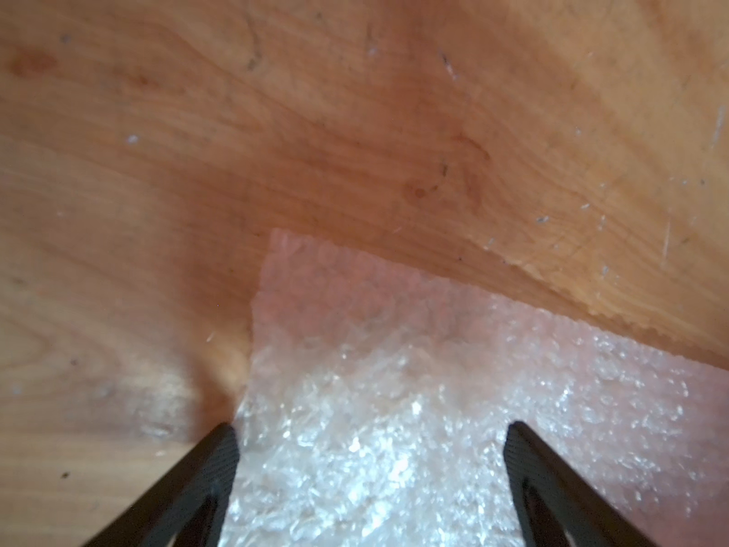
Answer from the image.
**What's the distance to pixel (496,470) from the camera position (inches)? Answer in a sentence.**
From where the picture was taken, pixel (496,470) is about 5.0 inches away.

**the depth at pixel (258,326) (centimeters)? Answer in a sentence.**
The range from the camera to pixel (258,326) is 9.2 centimeters.

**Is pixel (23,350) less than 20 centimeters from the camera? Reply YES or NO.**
YES

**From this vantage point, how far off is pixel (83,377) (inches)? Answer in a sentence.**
The depth of pixel (83,377) is 3.3 inches.

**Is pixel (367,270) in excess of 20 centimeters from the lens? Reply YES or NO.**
NO

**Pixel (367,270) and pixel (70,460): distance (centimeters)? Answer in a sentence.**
In the real scene, pixel (367,270) and pixel (70,460) are separated by 9.9 centimeters, point to point.

